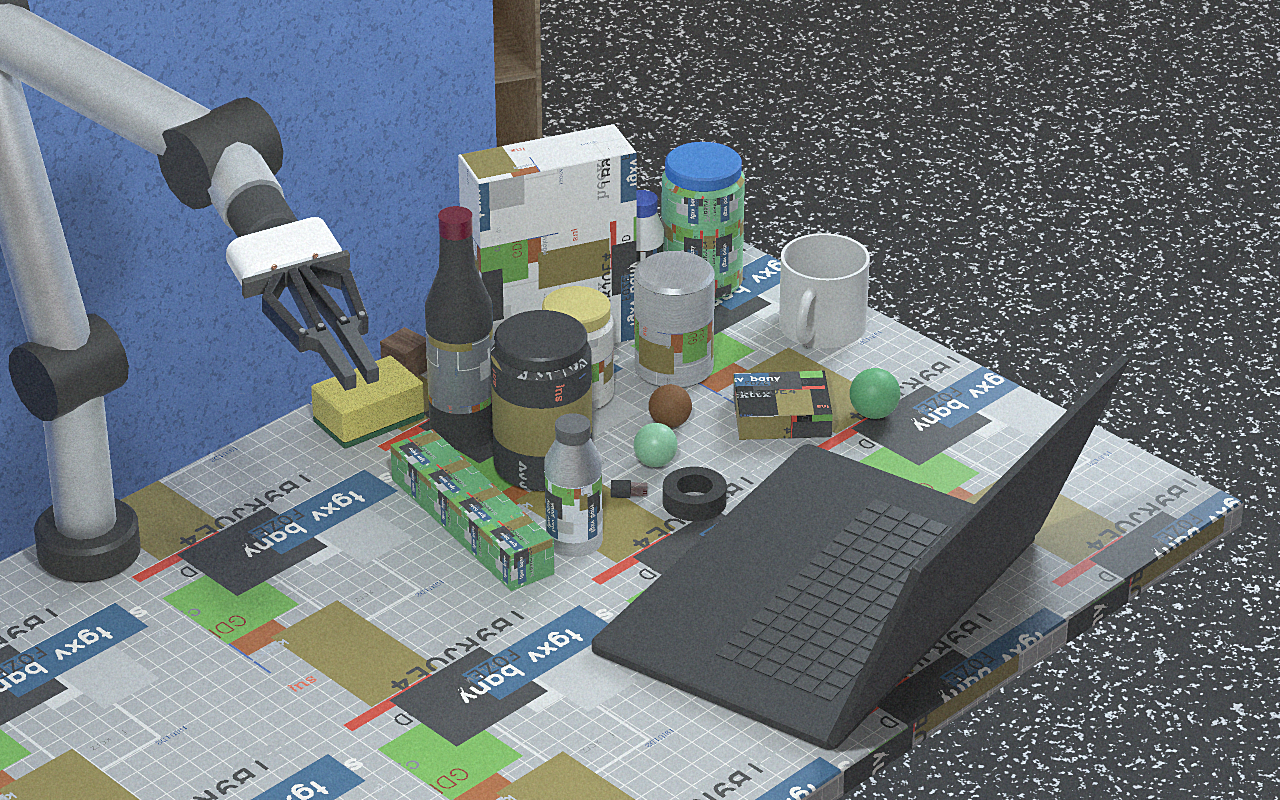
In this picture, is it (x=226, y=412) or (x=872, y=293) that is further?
(x=872, y=293)

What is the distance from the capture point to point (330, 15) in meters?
3.45

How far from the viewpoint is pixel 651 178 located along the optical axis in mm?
5141

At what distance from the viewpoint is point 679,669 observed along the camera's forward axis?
2.88 metres

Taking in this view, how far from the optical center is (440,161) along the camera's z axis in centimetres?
365.9

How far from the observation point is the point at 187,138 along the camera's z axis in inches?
107.42

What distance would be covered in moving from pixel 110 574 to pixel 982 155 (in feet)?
8.07

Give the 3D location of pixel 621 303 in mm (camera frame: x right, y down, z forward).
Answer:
(-17, -91, 3279)

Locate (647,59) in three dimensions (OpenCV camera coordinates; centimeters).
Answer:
(1.2, -53.2, 544.2)

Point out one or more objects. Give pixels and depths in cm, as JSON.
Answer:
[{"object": "jar", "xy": [706, 209], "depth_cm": 329.9}]

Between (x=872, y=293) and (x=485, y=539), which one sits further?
(x=872, y=293)

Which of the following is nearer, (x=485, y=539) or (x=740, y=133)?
(x=485, y=539)

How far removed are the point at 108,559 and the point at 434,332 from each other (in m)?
0.35

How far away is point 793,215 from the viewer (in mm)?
5054

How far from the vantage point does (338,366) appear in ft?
8.51

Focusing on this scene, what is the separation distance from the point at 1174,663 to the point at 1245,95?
1.43 m

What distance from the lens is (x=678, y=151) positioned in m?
3.33

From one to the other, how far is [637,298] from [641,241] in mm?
115
